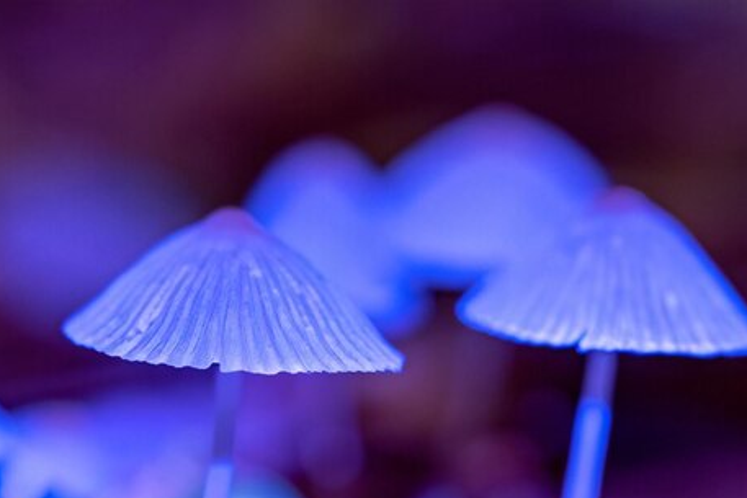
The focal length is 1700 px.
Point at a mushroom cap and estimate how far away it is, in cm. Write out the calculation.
Location: (231, 307)
Endpoints: (71, 317), (401, 356)
Apparent size = √((401 − 71)² + (356 − 317)²) = 332 px
True size ≈ 2.1 cm
Distance from the camera = focal length × true size / apparent size = 1700 × 2.1 / 332 = 10.8 cm
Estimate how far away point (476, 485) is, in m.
0.189
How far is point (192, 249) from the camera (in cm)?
11.1
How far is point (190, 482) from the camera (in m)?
0.170
